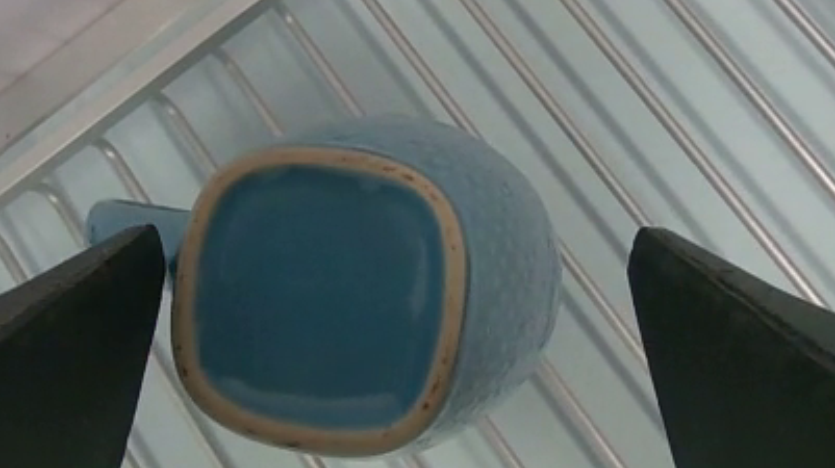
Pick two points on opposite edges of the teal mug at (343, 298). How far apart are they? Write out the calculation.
Physical size ≈ 5.4 cm
Endpoints: (290, 142), (396, 453)
Size in the image = √((396 − 290)² + (453 − 142)²) = 329 px
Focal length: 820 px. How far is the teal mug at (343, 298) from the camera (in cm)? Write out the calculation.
Depth = focal length × physical size / size in the image = 820 × 5.4 / 329 = 13.5 cm
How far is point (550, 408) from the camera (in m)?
0.268
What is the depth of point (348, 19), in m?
0.300
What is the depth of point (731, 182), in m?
0.271
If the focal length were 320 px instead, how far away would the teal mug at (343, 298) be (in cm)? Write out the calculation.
Depth = focal length × physical size / size in the image = 320 × 5.4 / 329 = 5.3 cm
